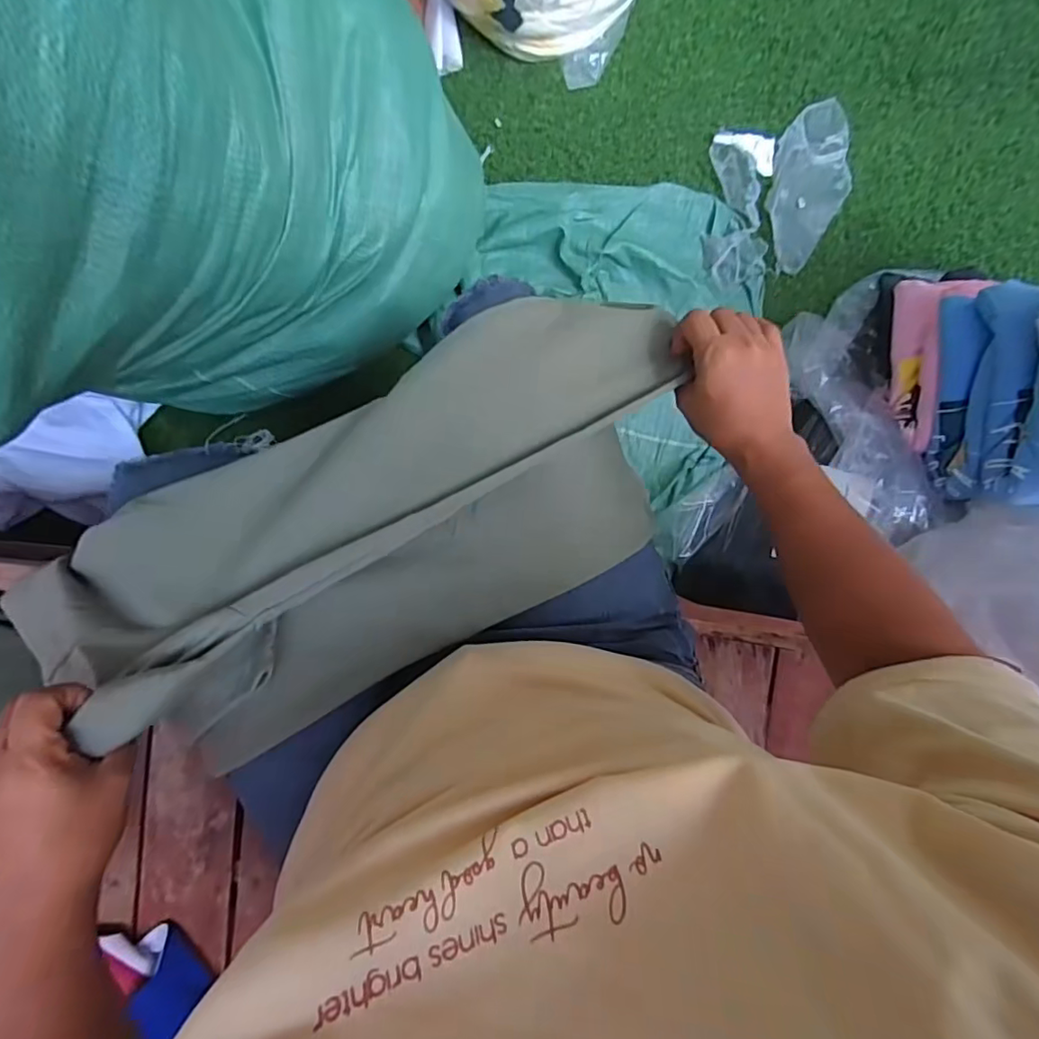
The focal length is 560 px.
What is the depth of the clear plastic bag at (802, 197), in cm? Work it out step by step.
Opposite edges: (827, 99), (793, 275)
Actual size ≈ 27.8 cm
Apparent size = √((827 - 793)² + (275 - 99)²) = 179 px
Distance = focal length · actual size / apparent size = 560 · 27.8 / 179 = 87.0 cm
